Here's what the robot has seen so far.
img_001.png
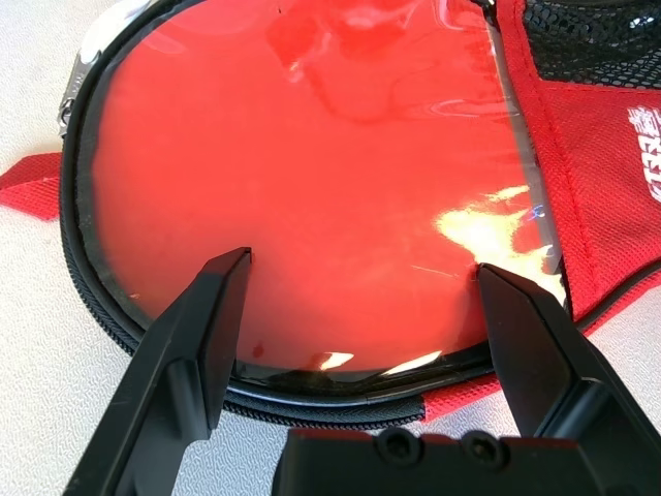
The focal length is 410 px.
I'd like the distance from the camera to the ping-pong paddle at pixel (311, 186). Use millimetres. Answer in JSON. {"value_mm": 143}
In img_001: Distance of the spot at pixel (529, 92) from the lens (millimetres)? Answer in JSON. {"value_mm": 157}
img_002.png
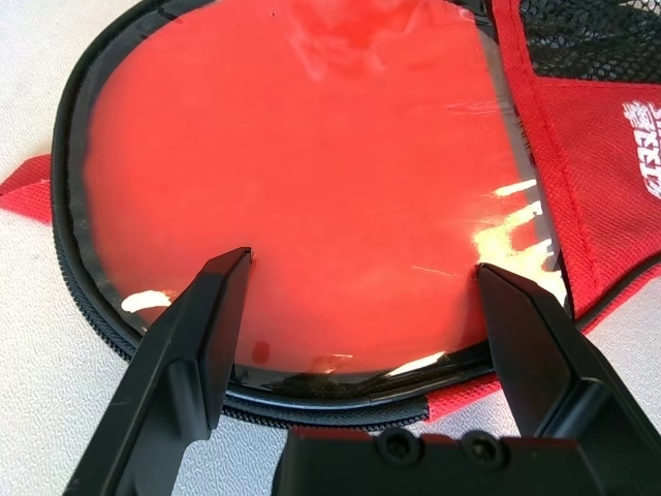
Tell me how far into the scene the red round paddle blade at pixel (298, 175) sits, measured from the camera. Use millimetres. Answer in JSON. {"value_mm": 135}
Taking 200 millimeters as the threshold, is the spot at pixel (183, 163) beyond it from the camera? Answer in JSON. {"value": false}
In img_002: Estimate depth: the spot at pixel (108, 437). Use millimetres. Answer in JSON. {"value_mm": 62}
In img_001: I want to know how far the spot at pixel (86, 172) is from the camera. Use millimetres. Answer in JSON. {"value_mm": 139}
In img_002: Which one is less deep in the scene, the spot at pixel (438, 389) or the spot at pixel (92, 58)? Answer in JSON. {"value": "spot at pixel (438, 389)"}
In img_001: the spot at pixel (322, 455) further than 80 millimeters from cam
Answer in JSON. {"value": false}
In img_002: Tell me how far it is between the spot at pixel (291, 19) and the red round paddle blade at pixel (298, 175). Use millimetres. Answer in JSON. {"value_mm": 68}
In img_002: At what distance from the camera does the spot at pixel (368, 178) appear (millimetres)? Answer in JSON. {"value_mm": 135}
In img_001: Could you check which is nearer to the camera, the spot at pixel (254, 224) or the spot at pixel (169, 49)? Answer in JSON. {"value": "spot at pixel (254, 224)"}
